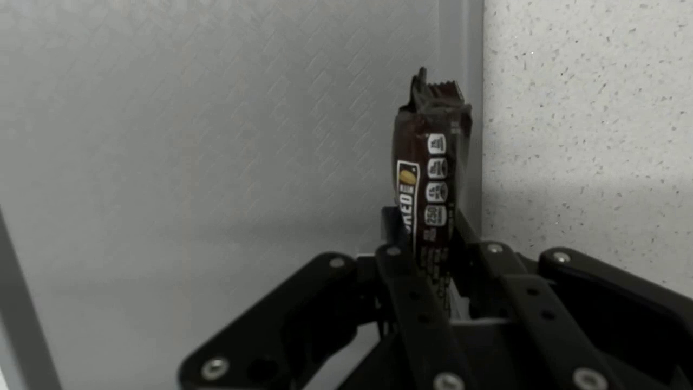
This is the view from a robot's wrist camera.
What depth does the camera see the dark brown packet at (cm)?
13.0
